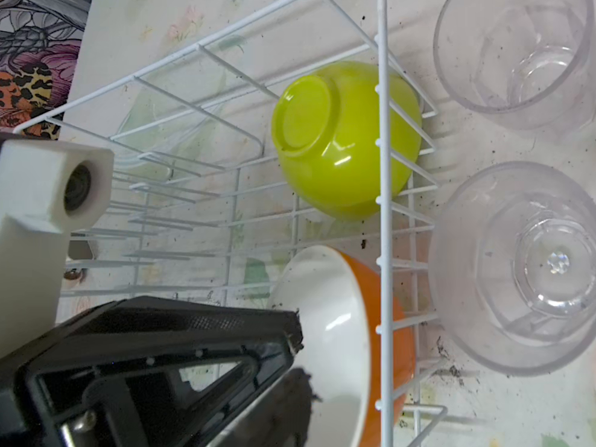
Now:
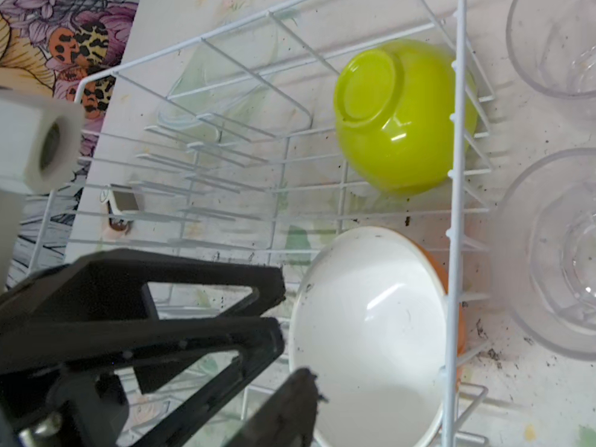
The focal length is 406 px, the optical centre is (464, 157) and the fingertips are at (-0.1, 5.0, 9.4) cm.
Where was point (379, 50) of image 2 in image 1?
[316, 76]
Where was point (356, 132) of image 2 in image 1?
[297, 160]
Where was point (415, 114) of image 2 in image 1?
[356, 136]
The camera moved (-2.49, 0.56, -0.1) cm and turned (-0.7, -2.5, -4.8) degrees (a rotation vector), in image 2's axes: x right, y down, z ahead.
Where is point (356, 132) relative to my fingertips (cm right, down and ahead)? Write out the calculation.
Same point in image 1: (297, 160)
Lens distortion: small
Corrected for the turn = (297, 160) rotated by (0.7, 2.5, 4.8) degrees = (318, 142)
Shift in x = 318 - 356 = -38 px
Pixels from centre = 318 - 464 = -146 px
Depth = (focal length * move right - pixels from centre * move ahead) / shift = (406 * (-2.49) - (-146) * (-0.1)) / (-38) = (-1010.94 - 14.6) / (-38) = -1025.54 / (-38) = 27.0 cm
Right of the camera = (x - centre x) * depth / focal length = (356 - 464) * 27.0 / 406 = -7.2 cm
Down from the camera = (y - centre y) * depth / focal length = (132 - 157) * 27.0 / 406 = -1.7 cm
Offset = (right, down, depth) - fingertips = (-7.2, -1.7, 27.0) - (-0.1, 5.0, 9.4) = (-7.1, -6.7, 17.6) cm
Between the fingers? no
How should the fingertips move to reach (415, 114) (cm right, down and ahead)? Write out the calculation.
Same point in image 1: (356, 136)
Lens distortion: small
Corrected for the turn = (356, 136) rotated by (0.7, 2.5, 4.8) degrees = (377, 123)
Shift in x = 377 - 415 = -38 px
Pixels from centre = 377 - 464 = -87 px
Depth = (focal length * move right - pixels from centre * move ahead) / shift = (406 * (-2.49) - (-87) * (-0.1)) / (-38) = (-1010.94 - 8.7) / (-38) = -1019.64 / (-38) = 26.8 cm
Right of the camera: about -3.3 cm
Down from the camera: about -2.7 cm
Offset = (right, down, depth) - fingertips = (-3.3, -2.7, 26.8) - (-0.1, 5.0, 9.4) = (-3.2, -7.7, 17.4) cm
Between the fingers? no
